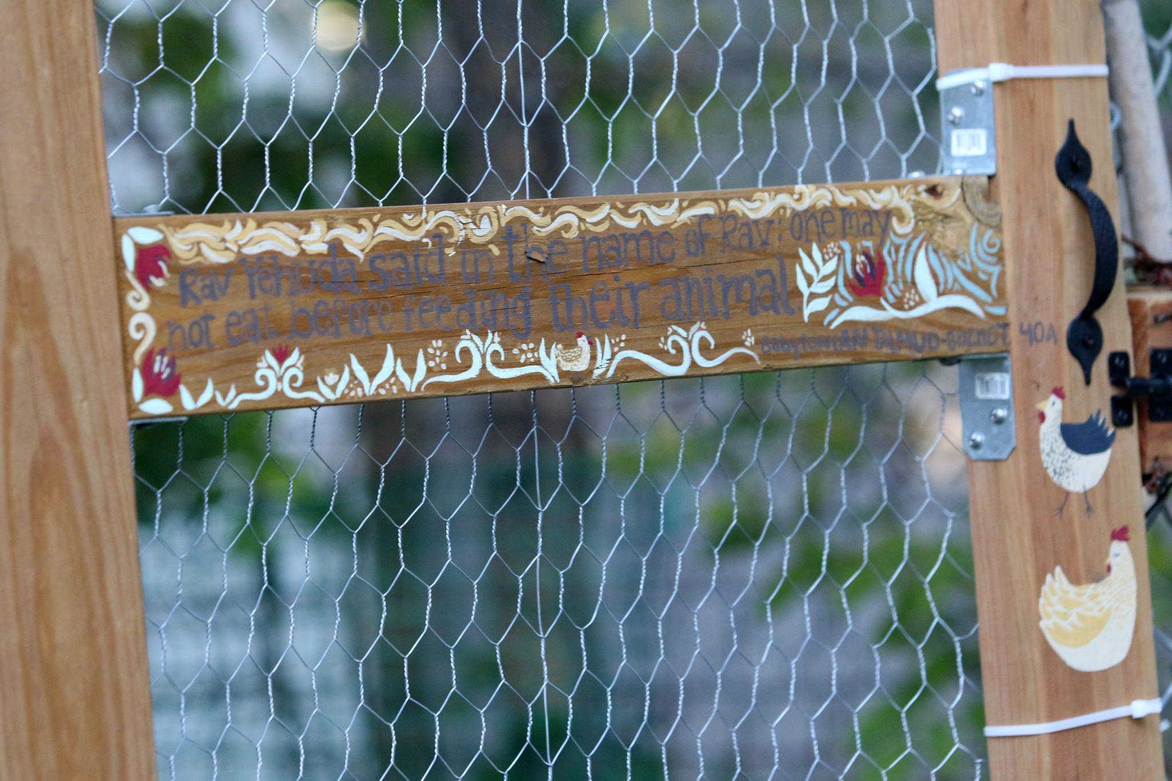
range to the black metal gate handle @ (1103, 250): 30.5 inches
sensor-to-painted wooden board @ (551, 290) distance: 28.2 inches
the white zip tie @ (1017, 72) distance from lens: 30.7 inches
estimated depth of the point at (114, 470): 26.3 inches
the white cable tie @ (1076, 719) range from camera: 30.9 inches
the point at (292, 391) depth from viewpoint: 27.0 inches
